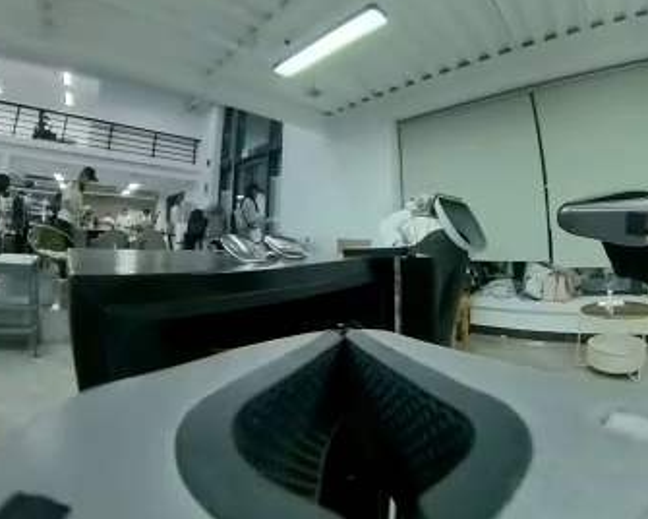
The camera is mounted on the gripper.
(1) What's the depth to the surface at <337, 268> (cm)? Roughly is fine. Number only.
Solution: 35
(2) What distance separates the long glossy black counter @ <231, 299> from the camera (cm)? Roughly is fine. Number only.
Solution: 26
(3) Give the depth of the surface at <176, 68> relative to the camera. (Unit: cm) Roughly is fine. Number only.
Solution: 255
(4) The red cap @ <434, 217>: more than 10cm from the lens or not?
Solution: can't see any red cap
